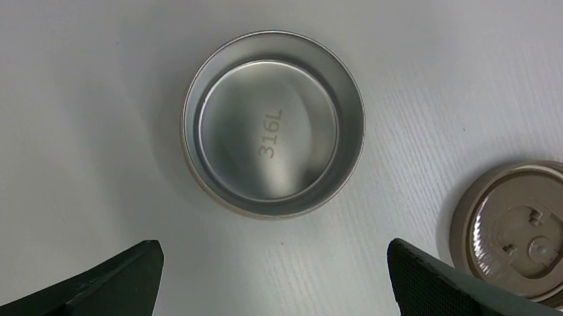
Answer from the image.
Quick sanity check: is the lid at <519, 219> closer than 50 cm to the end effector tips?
Yes.

